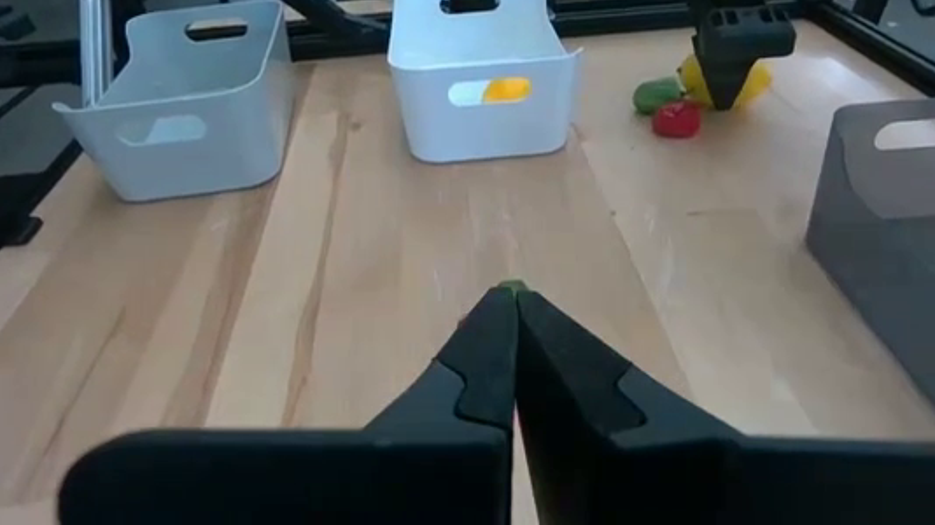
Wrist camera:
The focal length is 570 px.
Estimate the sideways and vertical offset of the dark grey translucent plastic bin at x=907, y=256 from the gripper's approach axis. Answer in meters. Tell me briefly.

Move 0.191 meters right and 0.053 meters down.

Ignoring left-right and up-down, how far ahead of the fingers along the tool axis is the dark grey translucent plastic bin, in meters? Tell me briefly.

0.137 meters more.

